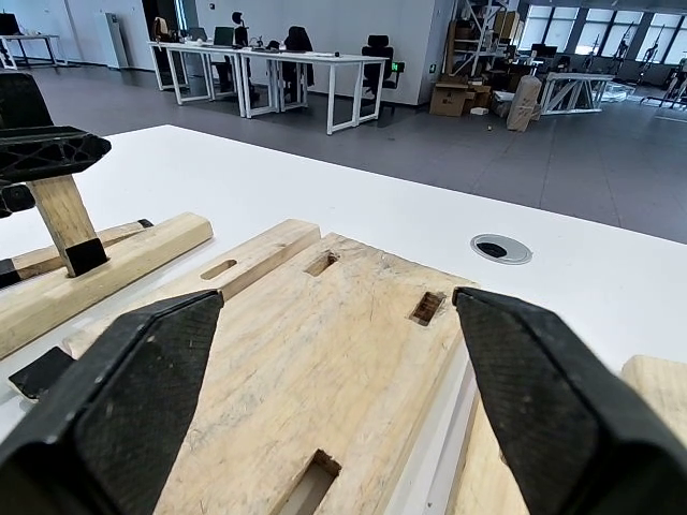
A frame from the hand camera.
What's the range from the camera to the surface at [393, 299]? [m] 0.229
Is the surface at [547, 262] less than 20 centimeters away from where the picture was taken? No.
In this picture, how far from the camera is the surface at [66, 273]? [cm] 24.0
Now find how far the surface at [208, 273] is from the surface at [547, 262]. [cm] 31.8
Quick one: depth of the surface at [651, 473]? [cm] 4.3
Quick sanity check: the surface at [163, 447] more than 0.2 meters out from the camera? No.
